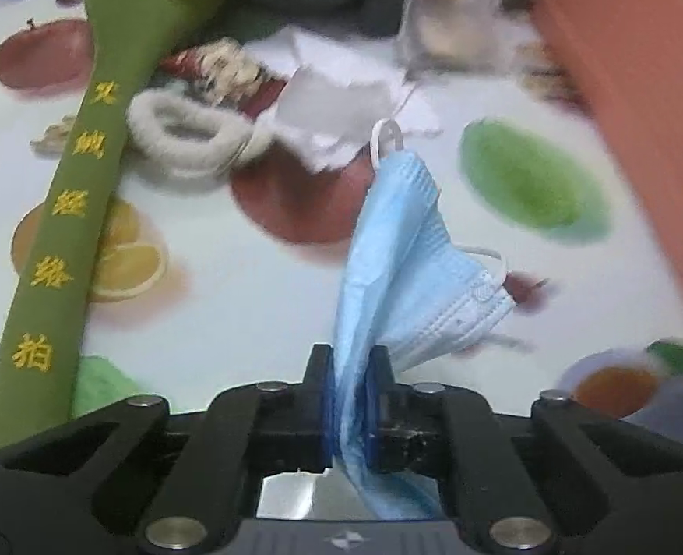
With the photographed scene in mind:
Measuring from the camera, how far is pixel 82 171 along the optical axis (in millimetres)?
248

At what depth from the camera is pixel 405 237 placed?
16.6cm

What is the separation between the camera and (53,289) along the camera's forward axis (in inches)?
8.40

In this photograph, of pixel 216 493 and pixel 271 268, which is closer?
pixel 216 493

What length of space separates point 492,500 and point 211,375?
6.96 inches

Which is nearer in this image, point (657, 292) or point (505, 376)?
point (505, 376)

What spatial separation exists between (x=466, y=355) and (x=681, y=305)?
0.439 ft

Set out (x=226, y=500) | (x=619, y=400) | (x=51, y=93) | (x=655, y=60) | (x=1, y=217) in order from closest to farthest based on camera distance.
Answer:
(x=226, y=500) < (x=619, y=400) < (x=1, y=217) < (x=655, y=60) < (x=51, y=93)

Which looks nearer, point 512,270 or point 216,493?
point 216,493

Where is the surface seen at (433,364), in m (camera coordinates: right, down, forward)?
(0.038, 0.037, 0.243)

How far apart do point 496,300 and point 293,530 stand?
136 millimetres

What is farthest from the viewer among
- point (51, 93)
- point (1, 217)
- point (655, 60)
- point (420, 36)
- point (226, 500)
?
point (420, 36)

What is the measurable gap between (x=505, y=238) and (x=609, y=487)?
23.5 cm

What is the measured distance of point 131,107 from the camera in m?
0.277

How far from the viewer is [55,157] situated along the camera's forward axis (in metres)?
0.294

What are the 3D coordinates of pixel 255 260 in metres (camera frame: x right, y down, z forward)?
(-0.040, -0.008, 0.268)

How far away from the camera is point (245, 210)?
0.942ft

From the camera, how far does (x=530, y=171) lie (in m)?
0.329

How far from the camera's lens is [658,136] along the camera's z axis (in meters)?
0.300

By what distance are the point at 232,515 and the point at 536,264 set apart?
24.6 centimetres

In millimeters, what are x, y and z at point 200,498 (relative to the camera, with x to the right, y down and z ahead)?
(-18, 29, 71)

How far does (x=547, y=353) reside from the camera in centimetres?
25.2

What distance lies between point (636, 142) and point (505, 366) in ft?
0.594
